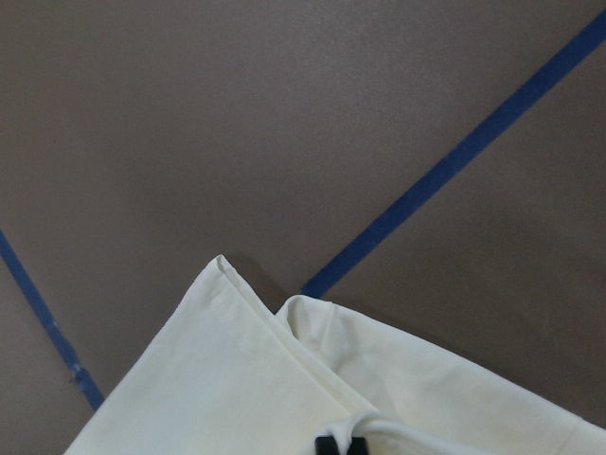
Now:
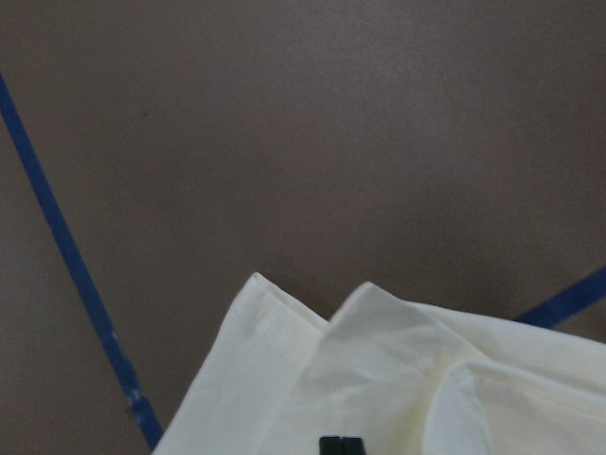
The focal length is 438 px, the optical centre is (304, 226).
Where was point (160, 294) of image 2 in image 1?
[84, 283]
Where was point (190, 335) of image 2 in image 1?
[110, 311]
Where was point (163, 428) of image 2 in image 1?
[100, 390]
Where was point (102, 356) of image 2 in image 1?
[48, 342]
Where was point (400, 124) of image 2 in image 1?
[243, 107]
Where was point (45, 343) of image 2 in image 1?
[6, 340]
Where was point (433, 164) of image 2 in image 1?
[271, 135]
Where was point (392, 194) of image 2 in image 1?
[244, 166]
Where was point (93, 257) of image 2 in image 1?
[31, 264]
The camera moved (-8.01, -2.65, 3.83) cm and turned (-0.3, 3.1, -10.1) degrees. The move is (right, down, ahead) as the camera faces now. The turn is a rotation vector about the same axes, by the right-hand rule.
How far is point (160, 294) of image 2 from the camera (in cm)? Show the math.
In image 1: (84, 283)
Lens distortion: small
Without the rotation = (84, 283) rotated by (0.3, -3.1, 10.1) degrees = (47, 240)
Parallax in x = 47 - 160 = -113 px
Pixels from centre = 47 - 304 = -257 px
Depth = (focal length * move right - pixels from centre * move ahead) / parallax = (438 * (-8.01) - (-257) * 3.83) / (-113) = (-3508.38 - (-984.31)) / (-113) = -2524.07 / (-113) = 22.3 cm
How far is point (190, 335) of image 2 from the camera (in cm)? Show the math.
In image 1: (110, 311)
Lens distortion: small
Without the rotation = (110, 311) rotated by (0.3, -3.1, 10.1) degrees = (69, 273)
Parallax in x = 69 - 190 = -121 px
Pixels from centre = 69 - 304 = -235 px
Depth = (focal length * move right - pixels from centre * move ahead) / parallax = (438 * (-8.01) - (-235) * 3.83) / (-121) = (-3508.38 - (-900.05)) / (-121) = -2608.33 / (-121) = 21.6 cm
